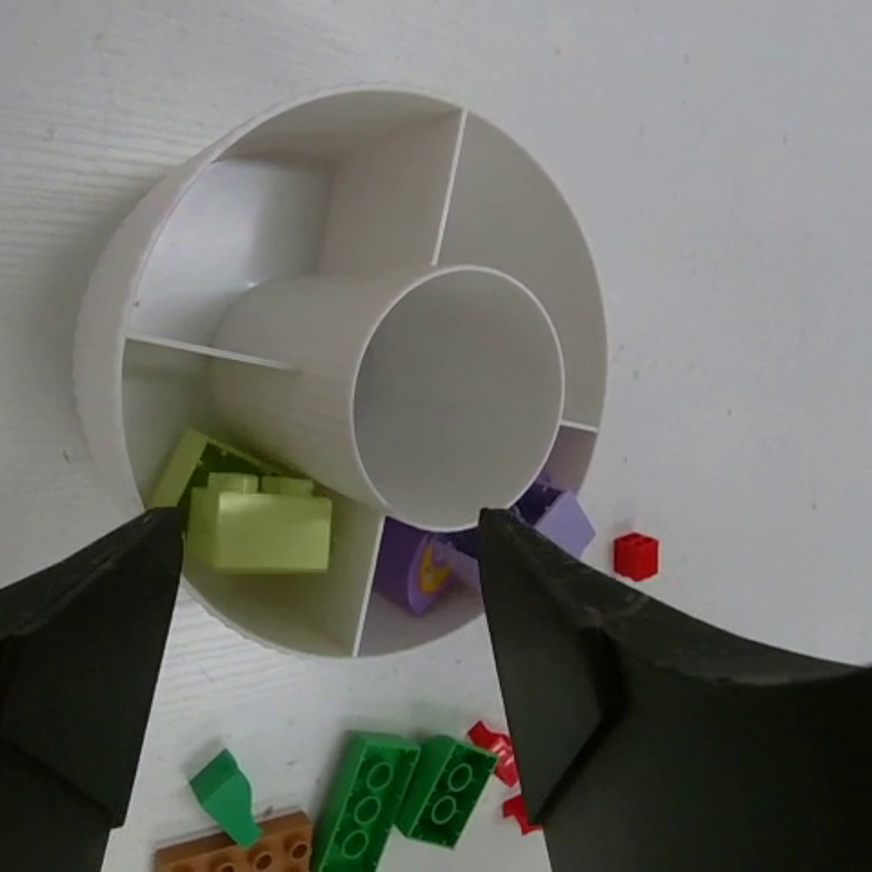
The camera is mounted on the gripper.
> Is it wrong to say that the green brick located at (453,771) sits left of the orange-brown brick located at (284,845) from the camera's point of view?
yes
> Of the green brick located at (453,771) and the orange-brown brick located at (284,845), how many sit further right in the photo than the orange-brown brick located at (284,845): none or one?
one
